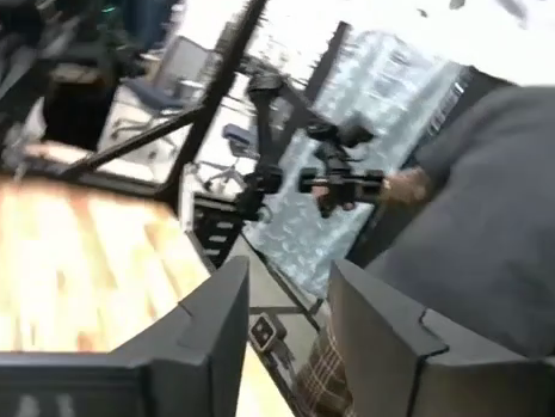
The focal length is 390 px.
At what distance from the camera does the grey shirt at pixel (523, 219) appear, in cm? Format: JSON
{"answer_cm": 54.8}
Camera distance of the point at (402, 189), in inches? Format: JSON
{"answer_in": 31.5}
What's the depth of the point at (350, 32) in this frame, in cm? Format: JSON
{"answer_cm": 264.5}
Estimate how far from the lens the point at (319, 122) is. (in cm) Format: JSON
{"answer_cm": 86.3}
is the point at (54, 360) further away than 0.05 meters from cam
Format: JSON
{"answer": false}
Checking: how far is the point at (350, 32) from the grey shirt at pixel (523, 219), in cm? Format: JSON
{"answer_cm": 242.4}
